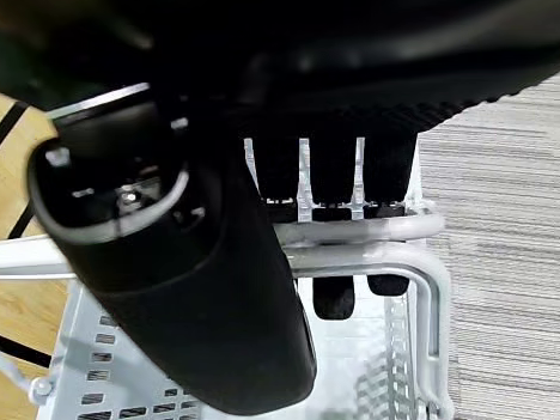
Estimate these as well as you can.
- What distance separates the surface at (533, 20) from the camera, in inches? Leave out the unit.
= 1.9
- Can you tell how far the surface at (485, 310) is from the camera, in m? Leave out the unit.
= 0.604
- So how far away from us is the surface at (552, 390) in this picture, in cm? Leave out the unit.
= 51.7
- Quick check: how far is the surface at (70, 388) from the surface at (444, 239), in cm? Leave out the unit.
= 65.2
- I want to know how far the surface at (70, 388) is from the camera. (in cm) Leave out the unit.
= 25.6
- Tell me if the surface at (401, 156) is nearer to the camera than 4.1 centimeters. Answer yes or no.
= no
